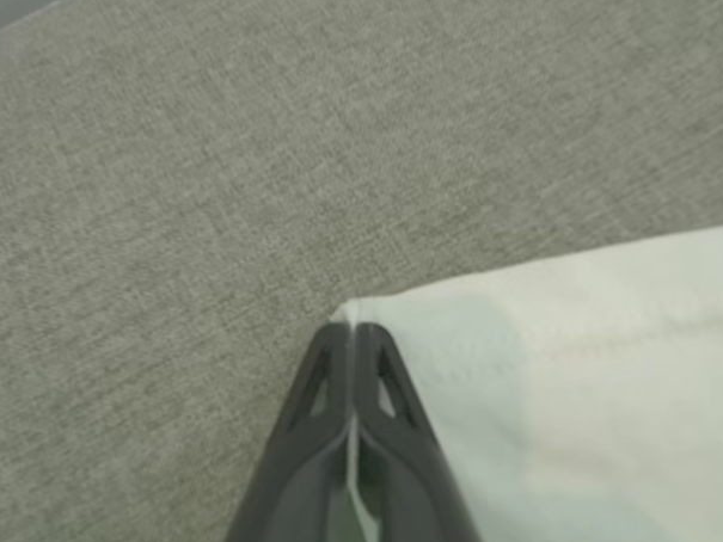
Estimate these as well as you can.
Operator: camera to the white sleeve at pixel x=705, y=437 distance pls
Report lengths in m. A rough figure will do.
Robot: The white sleeve at pixel x=705, y=437 sits about 0.10 meters away.
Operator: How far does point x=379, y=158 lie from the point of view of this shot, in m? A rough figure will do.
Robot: Looks like 0.12 meters.
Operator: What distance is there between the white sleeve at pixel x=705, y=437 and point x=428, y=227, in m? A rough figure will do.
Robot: Straight line: 0.06 meters.
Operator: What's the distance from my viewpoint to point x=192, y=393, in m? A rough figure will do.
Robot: Approximately 0.10 meters.
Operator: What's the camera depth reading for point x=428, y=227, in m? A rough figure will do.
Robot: Its depth is about 0.11 meters.
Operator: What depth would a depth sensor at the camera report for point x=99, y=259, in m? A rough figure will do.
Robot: Close to 0.11 meters.
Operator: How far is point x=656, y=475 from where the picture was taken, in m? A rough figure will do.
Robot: That's 0.10 meters.
